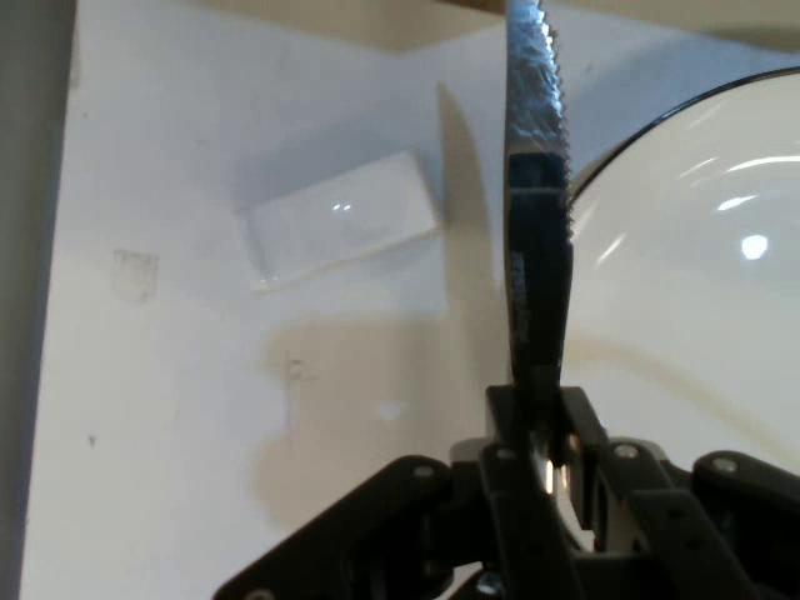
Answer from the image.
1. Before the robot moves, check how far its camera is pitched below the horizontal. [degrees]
79°
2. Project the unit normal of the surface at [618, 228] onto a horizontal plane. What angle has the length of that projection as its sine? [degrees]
45°
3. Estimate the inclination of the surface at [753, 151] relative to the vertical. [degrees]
50°
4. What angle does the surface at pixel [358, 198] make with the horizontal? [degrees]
3°
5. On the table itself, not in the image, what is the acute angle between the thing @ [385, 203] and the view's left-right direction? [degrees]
19°
